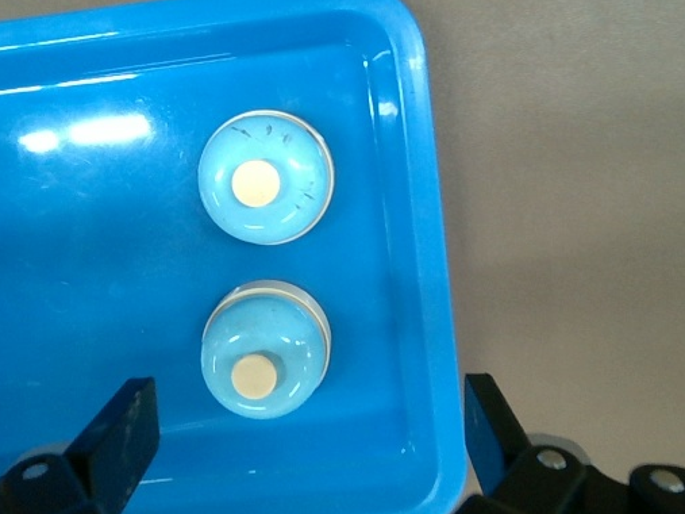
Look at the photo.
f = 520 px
Q1. Checking: how far is the tray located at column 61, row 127 from my camera right now (cm)?
A1. 26.0 centimeters

Q2. Where does the tray sit laterally compared with the fingertips (cm)?
A2. Left 13.0 centimeters

Q3. Report the tray's offset above or below the gripper's aim line in the gripper frame. Report lengths in cm.
A3. Up 8.1 centimeters

